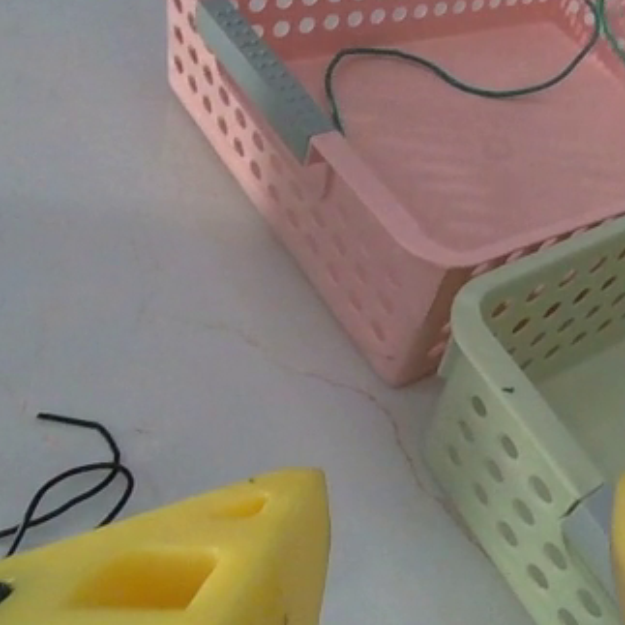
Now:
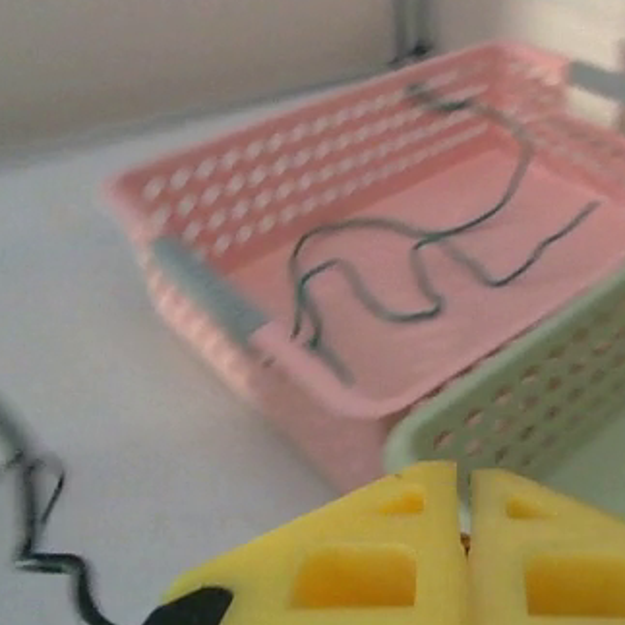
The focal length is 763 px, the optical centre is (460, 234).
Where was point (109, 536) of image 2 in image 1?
[87, 312]
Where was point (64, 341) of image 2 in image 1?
[58, 88]
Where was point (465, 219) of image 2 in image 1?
[511, 86]
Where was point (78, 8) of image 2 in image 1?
out of view
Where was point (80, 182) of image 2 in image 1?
out of view
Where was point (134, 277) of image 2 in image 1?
[145, 41]
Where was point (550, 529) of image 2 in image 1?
on the gripper
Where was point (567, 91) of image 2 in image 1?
out of view
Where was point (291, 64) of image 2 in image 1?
out of view
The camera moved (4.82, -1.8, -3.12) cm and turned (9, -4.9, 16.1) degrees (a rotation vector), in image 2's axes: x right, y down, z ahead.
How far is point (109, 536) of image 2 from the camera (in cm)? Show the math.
In image 1: (87, 312)
Lens distortion: small
Corrected for the turn = (87, 312) rotated by (-9, 4.9, -16.1) degrees = (204, 523)
Parallax in x = 204 − 109 = 95 px
Pixels from centre = 204 − 460 = -256 px
Depth = (focal length × move right − pixels from centre × move ahead) ÷ parallax = (763 × 4.82 − (-256) × (-3.12)) ÷ 95 = (3677.66 − 798.72) ÷ 95 = 2878.94 ÷ 95 = 30.3 cm
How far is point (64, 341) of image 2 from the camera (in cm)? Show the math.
In image 1: (58, 88)
Lens distortion: small
Corrected for the turn = (58, 88) rotated by (-9, 4.9, -16.1) degrees = (133, 314)
Parallax in x = 133 − 64 = 69 px
Pixels from centre = 133 − 460 = -327 px
Depth = (focal length × move right − pixels from centre × move ahead) ÷ parallax = (763 × 4.82 − (-327) × (-3.12)) ÷ 69 = (3677.66 − 1020.24) ÷ 69 = 2657.42 ÷ 69 = 38.5 cm
